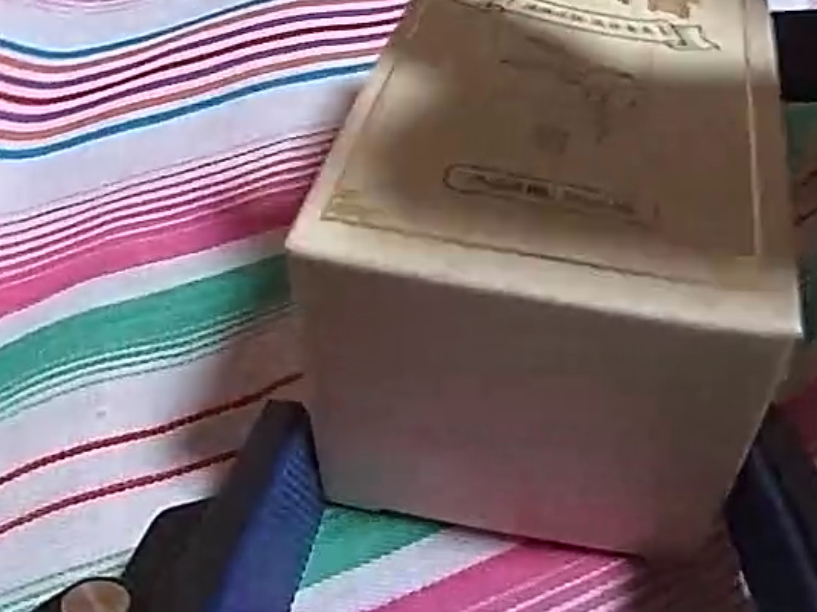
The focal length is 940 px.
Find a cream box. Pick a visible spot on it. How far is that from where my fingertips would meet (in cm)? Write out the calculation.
Where the fingertips would meet: pixel (519, 416), depth ~ 13.1 cm
Cream box: pixel (558, 238), depth ~ 9.2 cm
Forward = object depth - fingertip depth = 9.2 - 13.1 = -3.9 cm
Right of the fingertips ~ 0.4 cm
Down from the fingertips ~ -2.8 cm
Total distance = sqrt(forward**2 + right**2 + down**2) = sqrt((-3.9)**2 + 0.4**2 + (-2.8)**2) = 4.8 cm
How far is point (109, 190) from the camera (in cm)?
15.9
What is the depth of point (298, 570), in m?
0.106
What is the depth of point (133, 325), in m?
0.137
